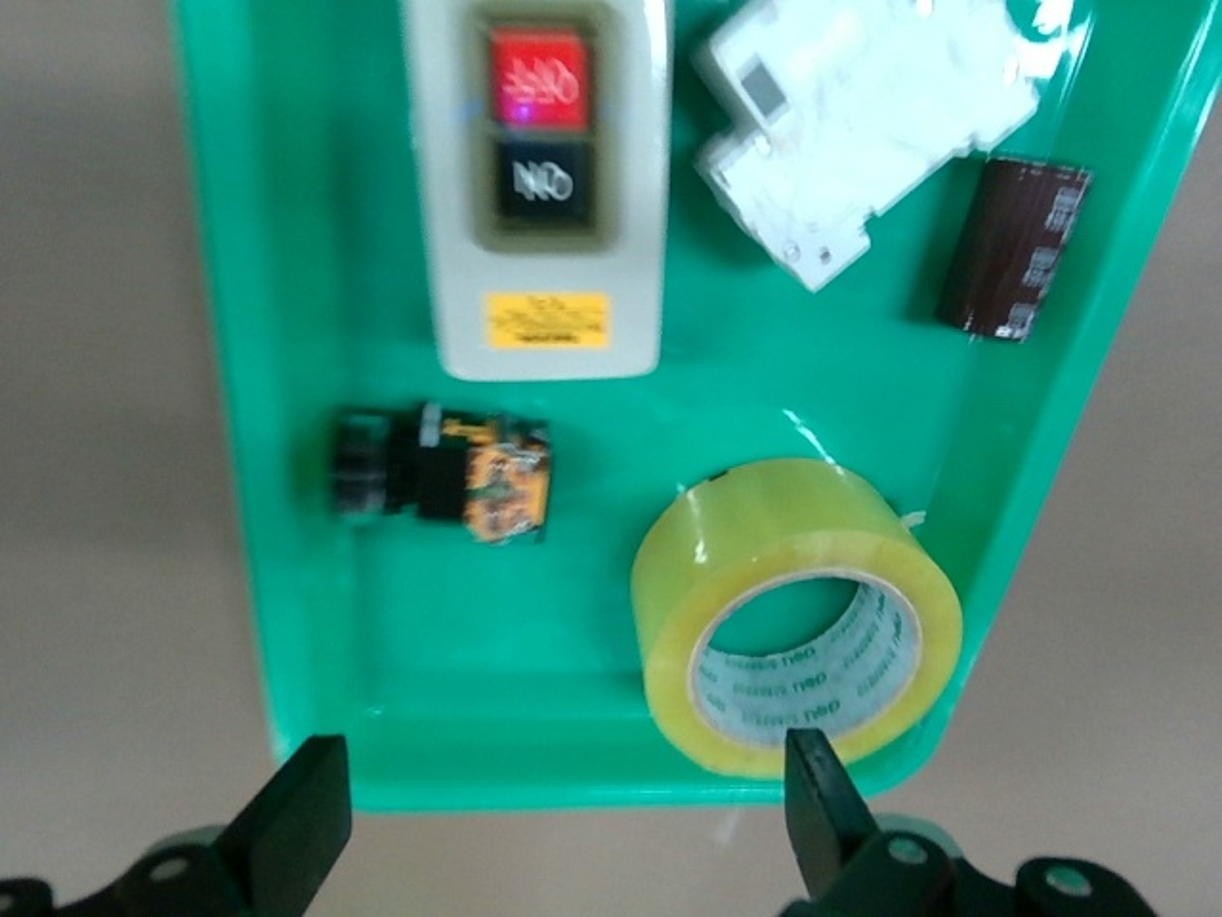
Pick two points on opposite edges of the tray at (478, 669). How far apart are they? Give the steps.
Physical size: about 26.2 cm
Opposite edges: (228, 405), (1083, 405)
Apparent size = 1083 - 228 = 855 px
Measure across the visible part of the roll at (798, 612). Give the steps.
Physical size: about 10.4 cm
Opposite edges: (640, 647), (948, 580)
Apparent size = sqrt((948 - 640)^2 + (647 - 580)^2) = 315 px
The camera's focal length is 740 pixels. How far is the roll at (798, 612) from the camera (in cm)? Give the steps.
Distance from the camera = focal length * physical size / apparent size = 740 * 10.4 / 315 = 24.4 cm
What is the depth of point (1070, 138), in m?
0.22
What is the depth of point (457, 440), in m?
0.23
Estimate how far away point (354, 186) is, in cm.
20.9
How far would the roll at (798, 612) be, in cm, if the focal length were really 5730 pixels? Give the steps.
Distance from the camera = focal length * physical size / apparent size = 5730 * 10.4 / 315 = 189.2 cm
